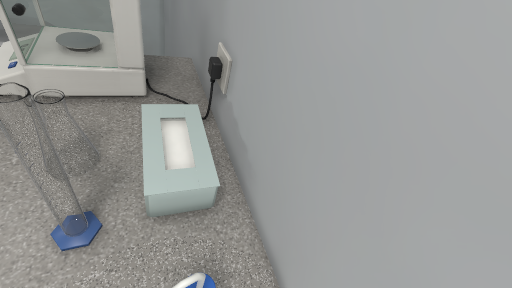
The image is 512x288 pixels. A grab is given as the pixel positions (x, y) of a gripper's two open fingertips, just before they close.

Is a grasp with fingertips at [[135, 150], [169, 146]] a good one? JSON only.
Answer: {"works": true}

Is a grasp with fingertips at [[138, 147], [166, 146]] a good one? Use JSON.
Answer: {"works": true}

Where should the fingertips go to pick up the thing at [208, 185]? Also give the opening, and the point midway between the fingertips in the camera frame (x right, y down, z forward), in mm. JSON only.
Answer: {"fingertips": [[137, 154], [168, 152]], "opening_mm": 56, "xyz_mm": [-197, 18, 466]}

